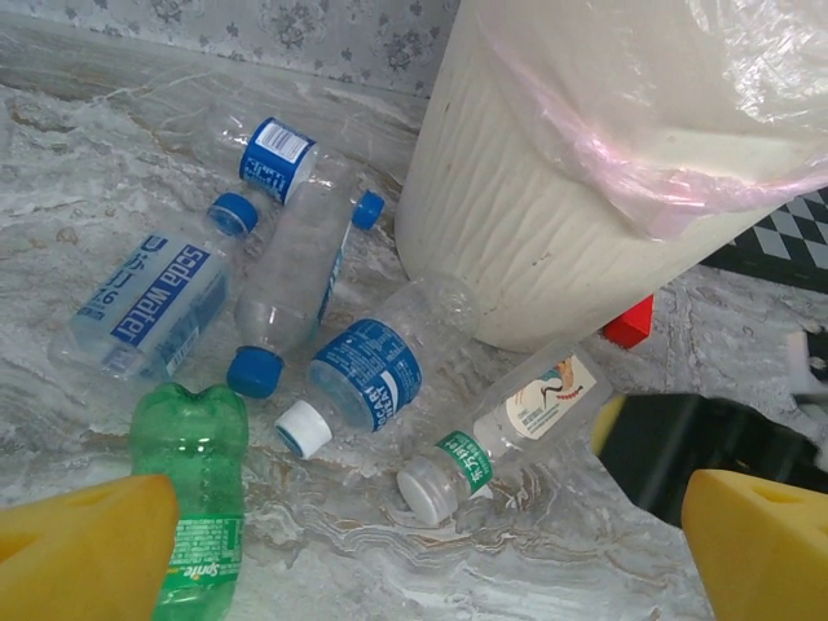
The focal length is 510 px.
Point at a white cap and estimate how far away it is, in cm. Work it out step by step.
Pixel: (303, 430)
Opposite edges: (285, 412), (320, 447)
Size in pixels = √((320 − 285)² + (447 − 412)²) = 49 px
Actual size ≈ 2.9 cm
Distance from the camera = focal length × actual size / size in pixels = 510 × 2.9 / 49 = 30.2 cm
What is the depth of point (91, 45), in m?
0.457
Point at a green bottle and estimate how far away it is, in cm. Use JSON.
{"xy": [188, 436], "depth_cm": 26.1}
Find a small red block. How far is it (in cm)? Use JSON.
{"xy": [630, 329], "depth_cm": 45.0}
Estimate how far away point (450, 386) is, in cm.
39.3
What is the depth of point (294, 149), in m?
0.391
